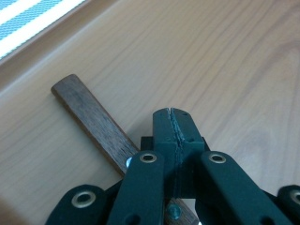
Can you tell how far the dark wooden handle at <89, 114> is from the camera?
Its depth is about 10.8 cm.

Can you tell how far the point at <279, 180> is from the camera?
Its depth is about 11.2 cm.

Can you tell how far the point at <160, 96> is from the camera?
Its depth is about 12.6 cm.

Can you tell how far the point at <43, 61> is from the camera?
Its depth is about 12.7 cm.

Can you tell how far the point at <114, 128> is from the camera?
Its depth is about 10.8 cm.

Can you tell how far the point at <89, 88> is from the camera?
Its depth is about 12.3 cm.

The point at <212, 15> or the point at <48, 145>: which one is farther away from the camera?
Probably the point at <212, 15>.

